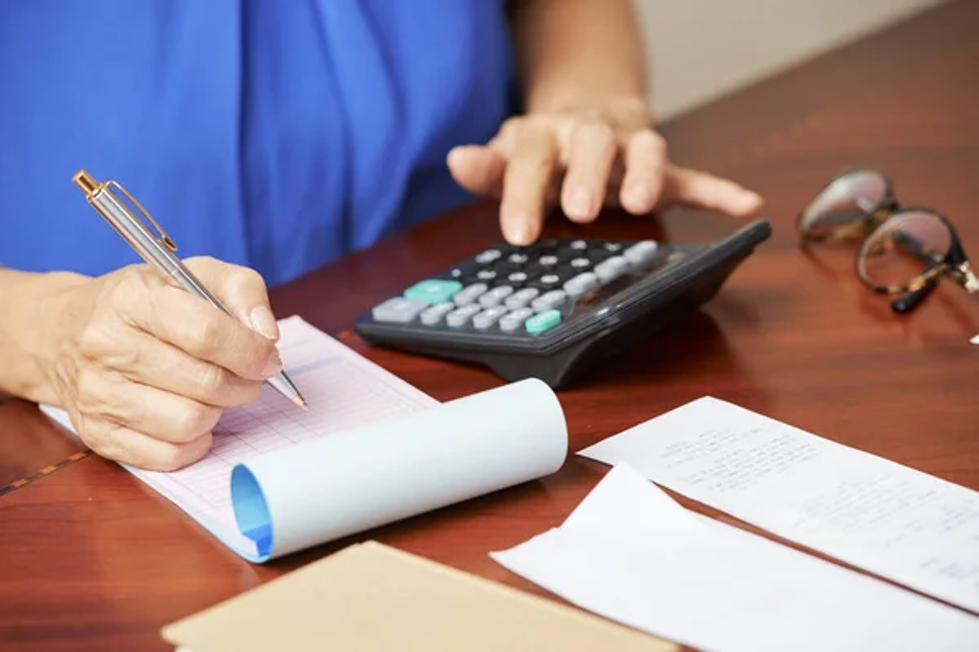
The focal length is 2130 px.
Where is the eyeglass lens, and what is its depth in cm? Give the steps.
Location: (844, 202)
Edge pixels: (803, 230), (883, 176)
Apparent size = √((883 - 803)² + (230 - 176)²) = 97 px
Physical size ≈ 4.7 cm
Distance = focal length · physical size / apparent size = 2130 · 4.7 / 97 = 103.2 cm
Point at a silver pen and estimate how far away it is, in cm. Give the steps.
Location: (157, 251)
Edge pixels: (79, 170), (307, 408)
Apparent size = √((307 - 79)² + (408 - 170)²) = 330 px
Physical size ≈ 12.4 cm
Distance = focal length · physical size / apparent size = 2130 · 12.4 / 330 = 80.0 cm
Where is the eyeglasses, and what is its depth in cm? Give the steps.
Location: (888, 238)
Edge pixels: (819, 193), (978, 290)
Apparent size = √((978 - 819)² + (290 - 193)²) = 186 px
Physical size ≈ 8.6 cm
Distance = focal length · physical size / apparent size = 2130 · 8.6 / 186 = 98.5 cm
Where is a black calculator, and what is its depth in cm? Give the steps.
Location: (555, 302)
Edge pixels: (366, 338), (767, 237)
Apparent size = √((767 - 366)² + (338 - 237)²) = 414 px
Physical size ≈ 17.3 cm
Distance = focal length · physical size / apparent size = 2130 · 17.3 / 414 = 89.0 cm
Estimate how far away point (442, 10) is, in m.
1.126
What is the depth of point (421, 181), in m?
1.175
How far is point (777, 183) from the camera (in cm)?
112.9
